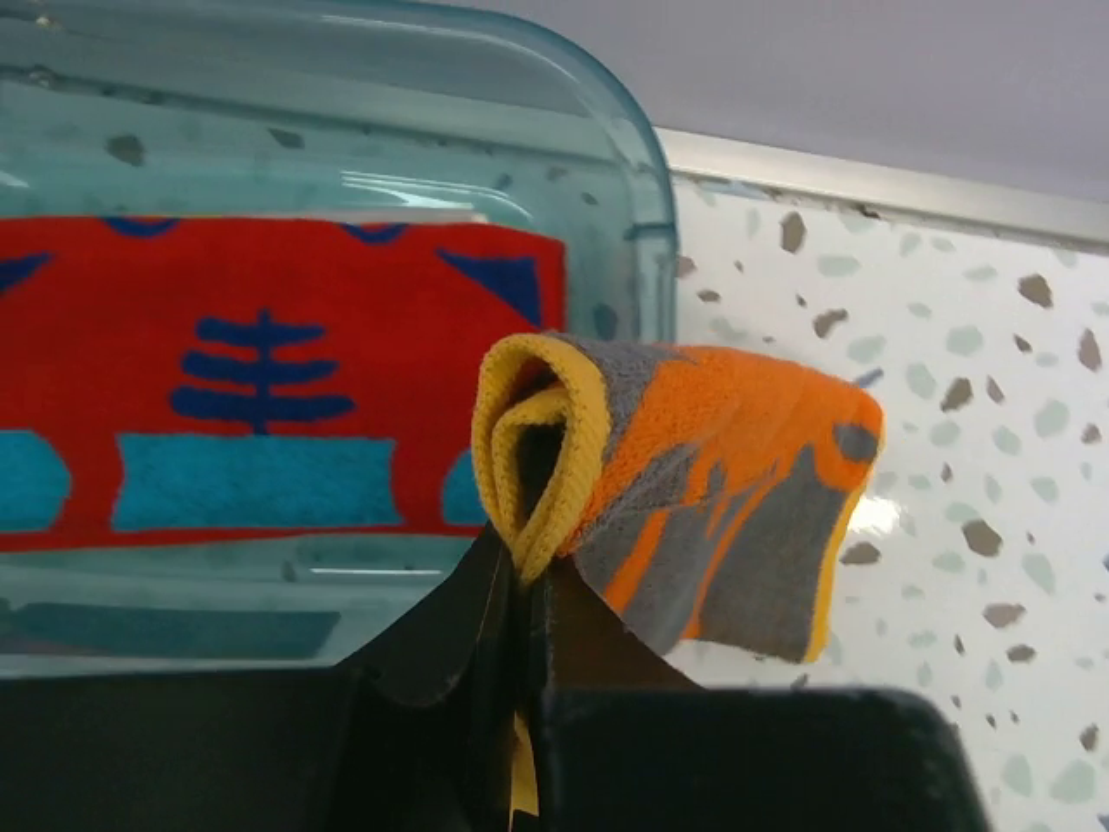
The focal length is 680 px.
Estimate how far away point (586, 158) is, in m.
0.261
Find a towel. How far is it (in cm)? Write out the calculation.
Pixel: (236, 377)
Edge pixels: (283, 219), (283, 534)
Apparent size = 534 - 219 = 315 px
Real size: about 13.1 cm
Depth = focal length * real size / apparent size = 680 * 13.1 / 315 = 28.3 cm
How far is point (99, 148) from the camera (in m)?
0.312
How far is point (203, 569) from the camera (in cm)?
28.3
